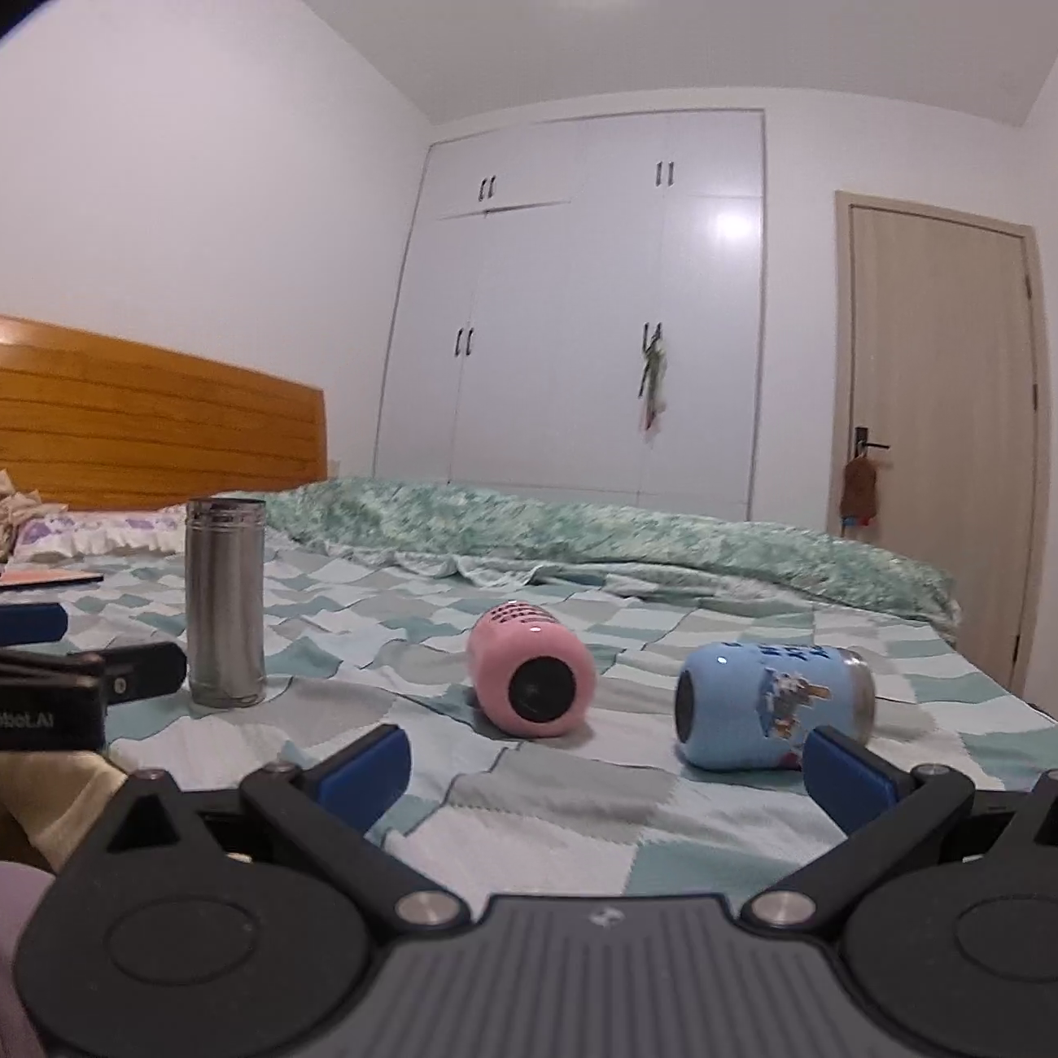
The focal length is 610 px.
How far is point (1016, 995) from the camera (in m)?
0.037
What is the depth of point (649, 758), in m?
0.381
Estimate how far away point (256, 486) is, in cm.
188.3
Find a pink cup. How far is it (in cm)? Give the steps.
Location: (532, 670)
Endpoints: (469, 670), (596, 670)
Size in pixels = 596 - 469 = 127 px
Physical size ≈ 8.6 cm
Distance from the camera = focal length * physical size / size in pixels = 610 * 8.6 / 127 = 41.3 cm
